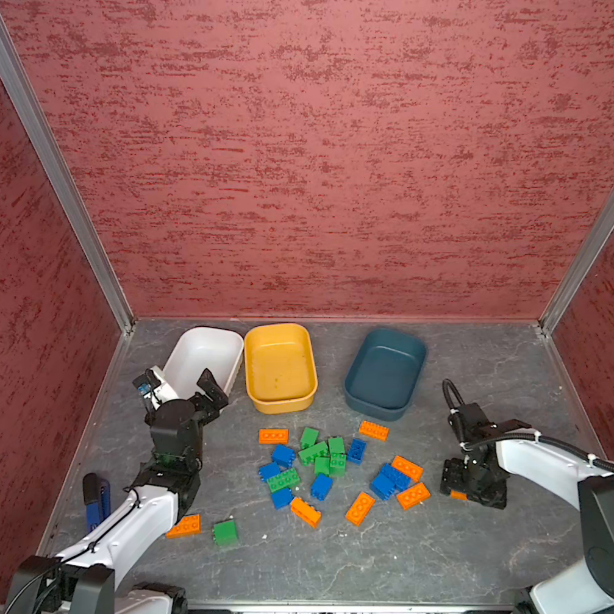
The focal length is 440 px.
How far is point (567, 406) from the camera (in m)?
1.10
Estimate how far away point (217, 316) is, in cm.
126.9
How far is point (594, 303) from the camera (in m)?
1.08
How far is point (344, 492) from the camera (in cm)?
92.4
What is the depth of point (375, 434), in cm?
100.7
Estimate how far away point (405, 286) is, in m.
1.18
